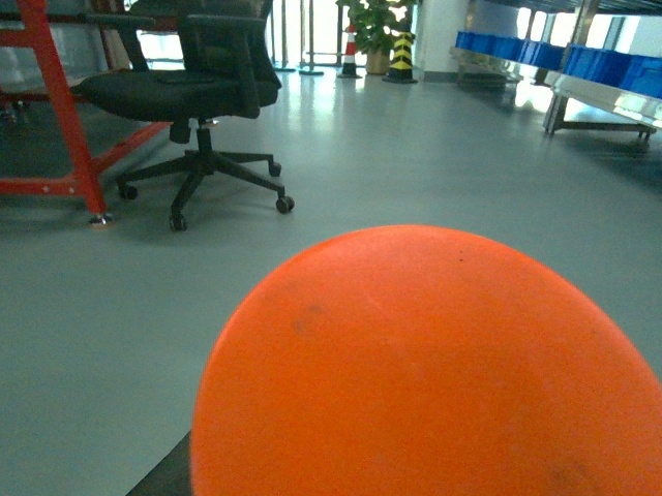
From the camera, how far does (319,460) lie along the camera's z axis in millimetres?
70

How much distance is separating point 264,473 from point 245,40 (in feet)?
4.346

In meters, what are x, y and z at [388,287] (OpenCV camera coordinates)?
(0.011, 0.007, 0.095)

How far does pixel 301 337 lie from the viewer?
87 millimetres

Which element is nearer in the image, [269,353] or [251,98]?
[269,353]

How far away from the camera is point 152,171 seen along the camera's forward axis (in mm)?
1536

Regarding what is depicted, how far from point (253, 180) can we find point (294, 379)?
1505 millimetres

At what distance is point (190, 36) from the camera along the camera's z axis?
1.542 m

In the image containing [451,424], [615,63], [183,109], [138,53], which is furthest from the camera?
[615,63]

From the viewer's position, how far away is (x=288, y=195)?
1.656 metres

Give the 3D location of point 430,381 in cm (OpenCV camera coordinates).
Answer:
(1.8, 2.4, 8.0)

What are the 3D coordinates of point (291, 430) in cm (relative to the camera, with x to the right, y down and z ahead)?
(-0.8, 3.1, 7.4)

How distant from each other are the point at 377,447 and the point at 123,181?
5.597 ft

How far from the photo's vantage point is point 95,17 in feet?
4.512

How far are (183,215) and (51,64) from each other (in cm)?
56.6

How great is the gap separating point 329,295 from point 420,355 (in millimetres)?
24

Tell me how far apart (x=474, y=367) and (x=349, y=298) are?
0.030m

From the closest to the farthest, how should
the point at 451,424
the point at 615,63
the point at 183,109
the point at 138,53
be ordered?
the point at 451,424 < the point at 183,109 < the point at 138,53 < the point at 615,63

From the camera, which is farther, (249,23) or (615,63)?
(615,63)

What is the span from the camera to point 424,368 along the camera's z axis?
0.081 meters

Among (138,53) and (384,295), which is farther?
(138,53)

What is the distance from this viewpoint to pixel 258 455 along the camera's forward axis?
0.073 meters

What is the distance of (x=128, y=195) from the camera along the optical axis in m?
1.575
